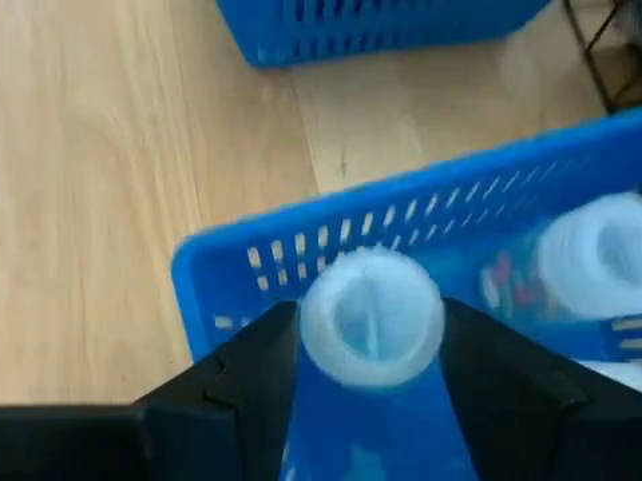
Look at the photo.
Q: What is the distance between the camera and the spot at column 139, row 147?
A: I'd say 176 mm.
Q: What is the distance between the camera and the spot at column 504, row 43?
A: I'd say 201 mm.
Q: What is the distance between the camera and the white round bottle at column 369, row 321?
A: I'd say 100 mm.
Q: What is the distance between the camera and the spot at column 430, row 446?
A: I'd say 150 mm.
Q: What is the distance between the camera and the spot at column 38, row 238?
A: I'd say 164 mm.
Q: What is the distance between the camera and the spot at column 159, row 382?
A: I'd say 153 mm.
